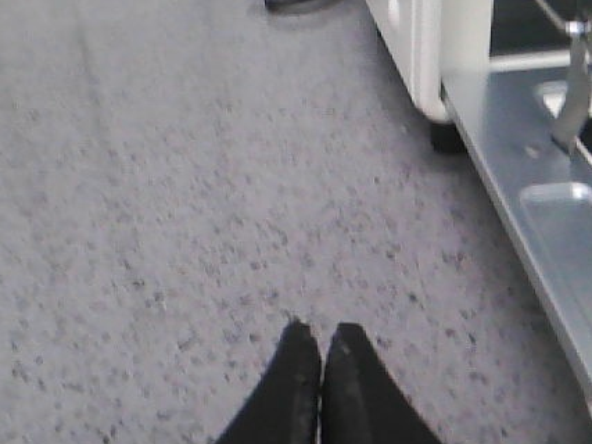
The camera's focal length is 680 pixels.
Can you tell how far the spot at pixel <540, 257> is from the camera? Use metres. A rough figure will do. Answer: About 0.17 metres from the camera.
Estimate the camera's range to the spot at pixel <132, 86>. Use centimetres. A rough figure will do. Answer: Depth: 38 centimetres.
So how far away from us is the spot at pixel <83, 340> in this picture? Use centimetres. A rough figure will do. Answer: 22 centimetres or so.
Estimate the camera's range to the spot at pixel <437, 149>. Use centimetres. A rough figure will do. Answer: 29 centimetres or so.
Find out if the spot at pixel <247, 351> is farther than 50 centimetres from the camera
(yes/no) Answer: No.
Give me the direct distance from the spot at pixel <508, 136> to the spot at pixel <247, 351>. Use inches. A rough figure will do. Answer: approx 4 inches
